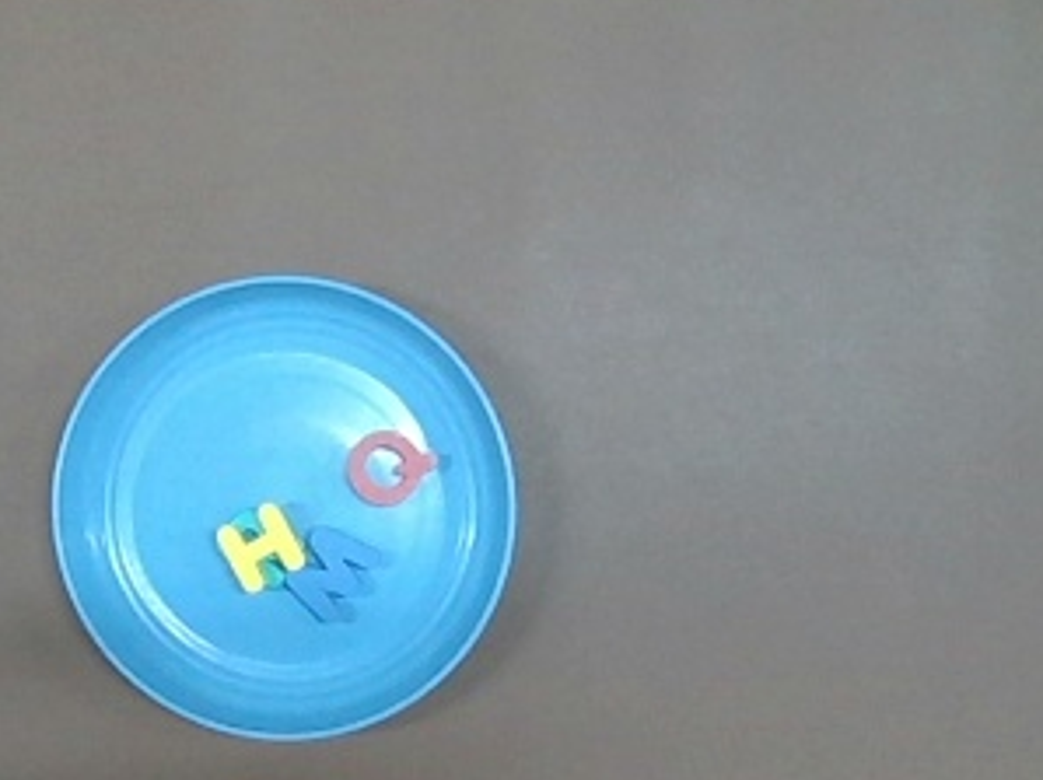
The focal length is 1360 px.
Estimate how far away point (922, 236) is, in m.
0.575
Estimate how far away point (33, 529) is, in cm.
60.9
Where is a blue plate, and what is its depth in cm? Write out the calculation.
Pixel: (141, 410)
Edge pixels: (54, 508), (516, 508)
Apparent size = 516 − 54 = 462 px
Actual size ≈ 19.8 cm
Distance = focal length × actual size / apparent size = 1360 × 19.8 / 462 = 58.3 cm
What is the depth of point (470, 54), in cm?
58.1
